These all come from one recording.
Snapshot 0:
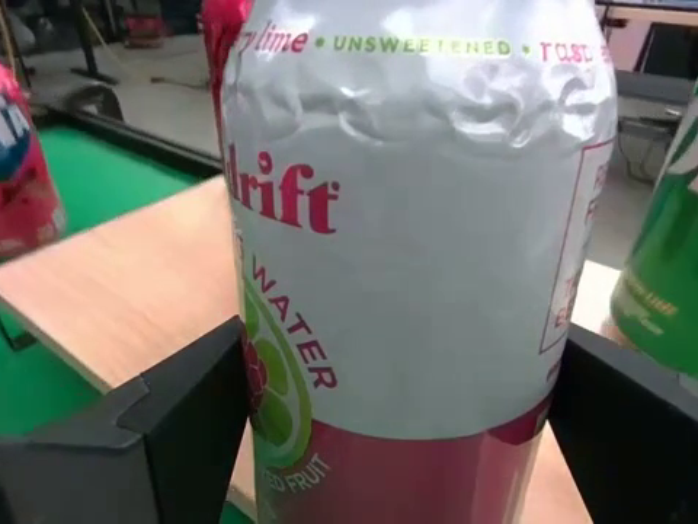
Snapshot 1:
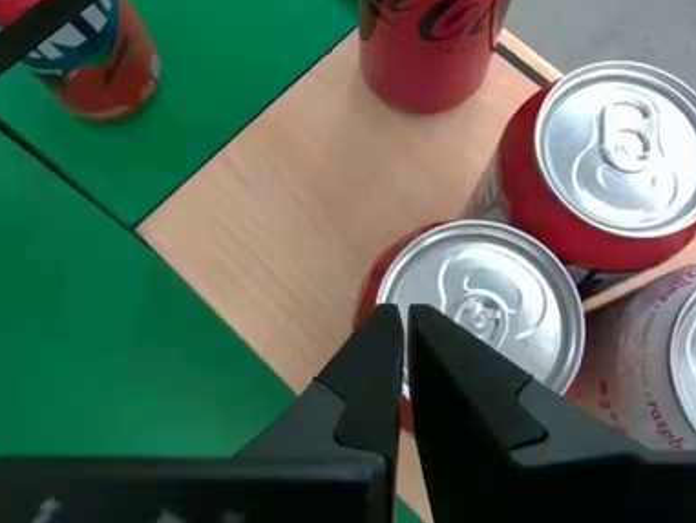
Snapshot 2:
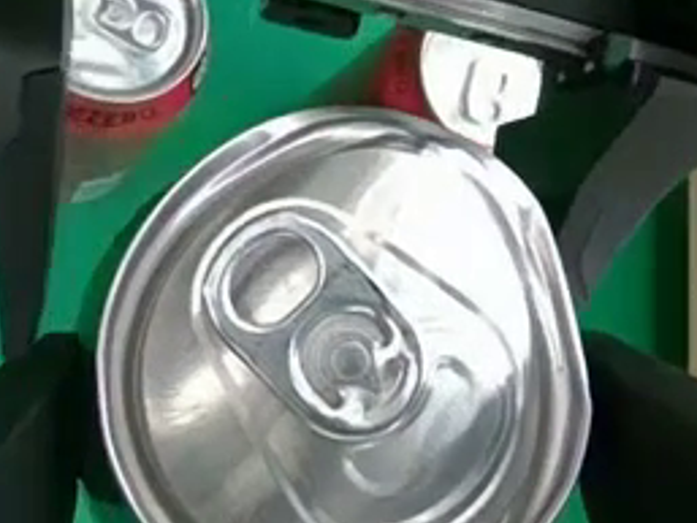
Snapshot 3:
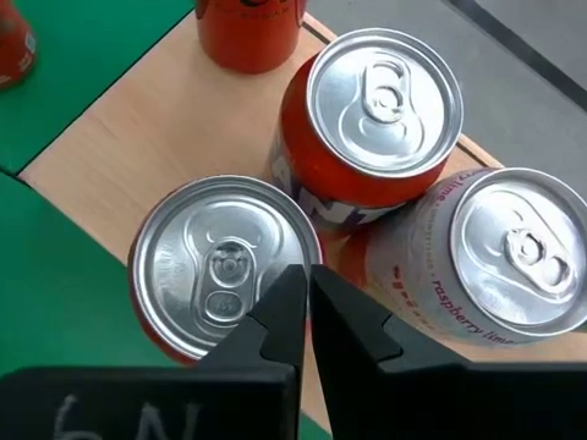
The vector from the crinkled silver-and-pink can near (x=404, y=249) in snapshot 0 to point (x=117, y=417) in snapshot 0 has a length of 4.3cm.
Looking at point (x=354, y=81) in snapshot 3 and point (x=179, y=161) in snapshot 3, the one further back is point (x=179, y=161) in snapshot 3.
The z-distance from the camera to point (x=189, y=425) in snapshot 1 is 31.0cm.
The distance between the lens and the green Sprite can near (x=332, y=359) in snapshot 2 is 8.8cm.
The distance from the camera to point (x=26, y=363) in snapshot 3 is 24.6cm.
